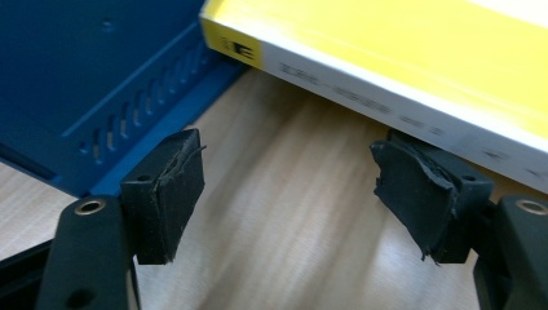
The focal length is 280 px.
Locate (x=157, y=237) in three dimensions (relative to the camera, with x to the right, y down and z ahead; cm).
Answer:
(-2.9, 2.0, 7.0)

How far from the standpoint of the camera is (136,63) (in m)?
0.092

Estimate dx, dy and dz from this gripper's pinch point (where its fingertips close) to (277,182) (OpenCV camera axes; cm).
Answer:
(-0.9, 0.9, 0.2)

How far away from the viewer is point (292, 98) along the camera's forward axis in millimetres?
131

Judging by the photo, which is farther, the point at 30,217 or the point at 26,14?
the point at 30,217

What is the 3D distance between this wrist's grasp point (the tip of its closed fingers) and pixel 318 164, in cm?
1.0

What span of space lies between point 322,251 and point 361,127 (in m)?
0.057

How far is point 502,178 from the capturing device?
0.104 metres

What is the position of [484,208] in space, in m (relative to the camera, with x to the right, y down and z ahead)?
(0.050, 0.013, 0.066)

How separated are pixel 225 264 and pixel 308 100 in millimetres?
79

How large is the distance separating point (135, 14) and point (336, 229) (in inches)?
3.85

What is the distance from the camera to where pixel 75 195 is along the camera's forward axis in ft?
0.329

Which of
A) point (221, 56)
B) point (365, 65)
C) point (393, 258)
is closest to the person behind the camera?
point (365, 65)

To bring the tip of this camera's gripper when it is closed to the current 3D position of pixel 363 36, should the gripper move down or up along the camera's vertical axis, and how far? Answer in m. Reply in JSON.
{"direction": "up", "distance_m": 0.036}

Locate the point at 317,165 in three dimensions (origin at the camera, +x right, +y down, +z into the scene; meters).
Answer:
(0.018, 0.004, 0.117)

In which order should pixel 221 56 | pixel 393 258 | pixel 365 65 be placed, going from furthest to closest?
pixel 221 56, pixel 393 258, pixel 365 65

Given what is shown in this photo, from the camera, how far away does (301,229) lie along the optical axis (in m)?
0.105

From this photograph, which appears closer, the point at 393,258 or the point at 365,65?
the point at 365,65

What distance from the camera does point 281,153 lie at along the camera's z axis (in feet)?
0.390

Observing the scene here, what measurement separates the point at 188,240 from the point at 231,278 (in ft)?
0.069

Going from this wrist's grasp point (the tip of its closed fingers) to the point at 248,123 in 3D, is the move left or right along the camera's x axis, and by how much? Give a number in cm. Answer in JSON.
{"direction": "left", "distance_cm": 2.1}

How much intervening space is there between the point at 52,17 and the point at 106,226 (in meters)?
0.050

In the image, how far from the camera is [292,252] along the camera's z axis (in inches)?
4.01

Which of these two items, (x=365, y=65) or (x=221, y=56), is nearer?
(x=365, y=65)

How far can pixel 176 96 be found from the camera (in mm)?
118

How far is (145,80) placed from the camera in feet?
0.326
